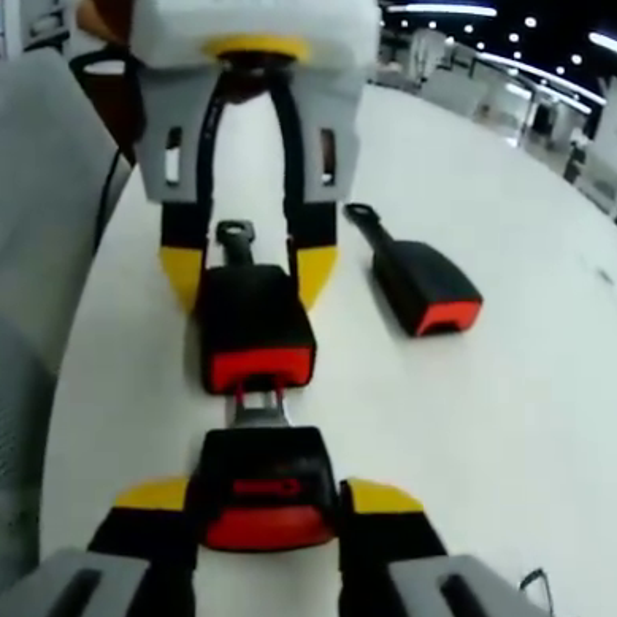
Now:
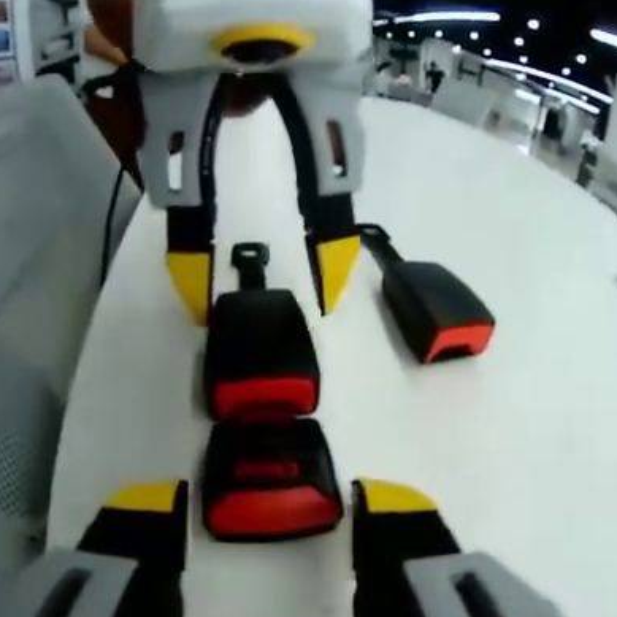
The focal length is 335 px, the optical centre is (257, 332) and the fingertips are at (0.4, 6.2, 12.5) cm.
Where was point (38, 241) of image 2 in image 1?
[33, 217]
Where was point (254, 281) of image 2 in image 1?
[241, 257]
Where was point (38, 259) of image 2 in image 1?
[30, 230]
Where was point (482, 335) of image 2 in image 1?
[470, 312]
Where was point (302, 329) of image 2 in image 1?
[296, 301]
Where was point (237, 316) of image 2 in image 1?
[230, 290]
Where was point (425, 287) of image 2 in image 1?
[415, 265]
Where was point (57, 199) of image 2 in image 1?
[50, 173]
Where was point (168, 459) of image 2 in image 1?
[163, 440]
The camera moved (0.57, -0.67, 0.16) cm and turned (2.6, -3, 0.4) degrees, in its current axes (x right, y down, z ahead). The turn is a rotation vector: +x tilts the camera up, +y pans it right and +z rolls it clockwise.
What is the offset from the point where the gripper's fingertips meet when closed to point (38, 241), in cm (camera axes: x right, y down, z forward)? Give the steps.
Same point in image 1: (33, 217)
Lens distortion: too large to triangulate
Depth ≈ 19.8 cm
Right of the camera ≈ -15.8 cm
Down from the camera ≈ -6.6 cm
From the fingertips = (right, down, depth) − fingertips = (-15.8, -6.6, 19.8) − (0.4, 6.2, 12.5) = (-16.2, -12.8, 7.3) cm
Between the fingers? no
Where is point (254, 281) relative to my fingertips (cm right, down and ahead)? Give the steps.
Same point in image 1: (241, 257)
Lens distortion: small
With the camera's turn undone = (241, 257) rotated by (-2.6, 3, -0.4) degrees = (258, 273)
Parallax in y = 273 − 281 = -8 px, too small to triangulate
Depth ≈ 22.1 cm
Right of the camera = (x − centre x) × depth / focal length = (254 − 257) × 22.1 / 335 = -0.2 cm
Down from the camera = (y − centre y) × depth / focal length = (281 − 332) × 22.1 / 335 = -3.4 cm
From the fingertips = (right, down, depth) − fingertips = (-0.2, -3.4, 22.1) − (0.4, 6.2, 12.5) = (-0.6, -9.6, 9.6) cm
Between the fingers? no
